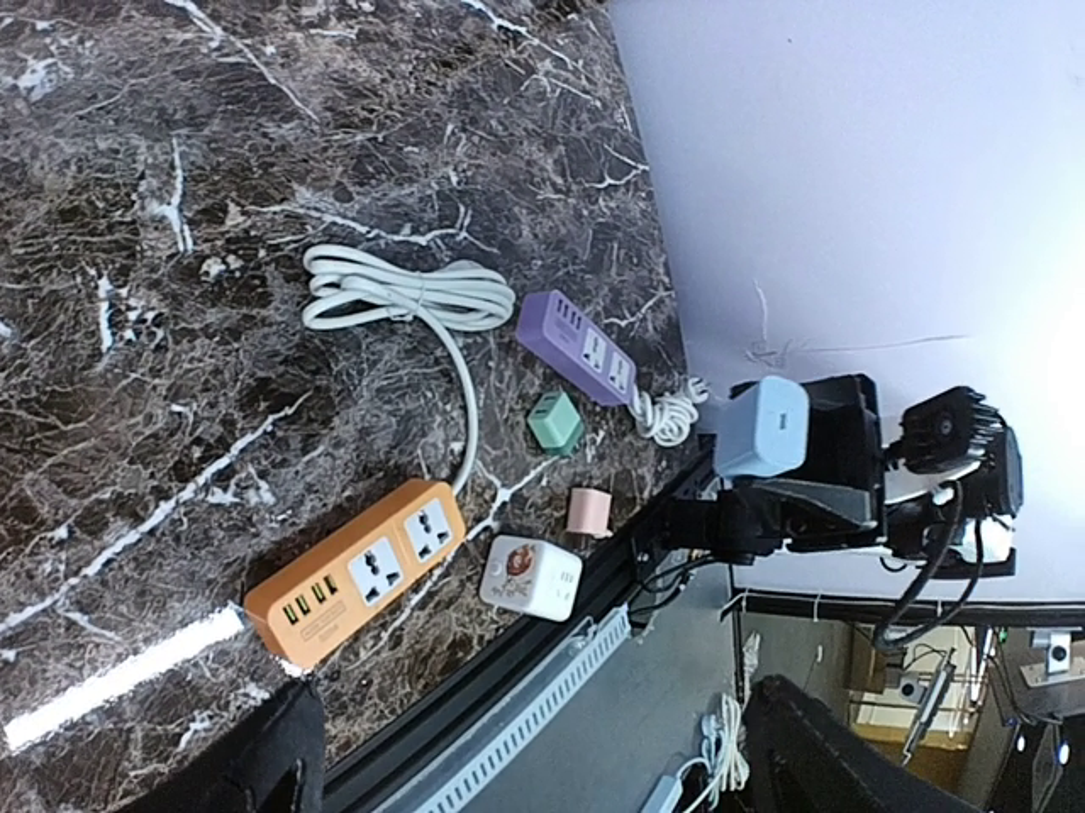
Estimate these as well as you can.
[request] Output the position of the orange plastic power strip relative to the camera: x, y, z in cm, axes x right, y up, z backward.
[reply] (-10.9, -10.1, -32.4)
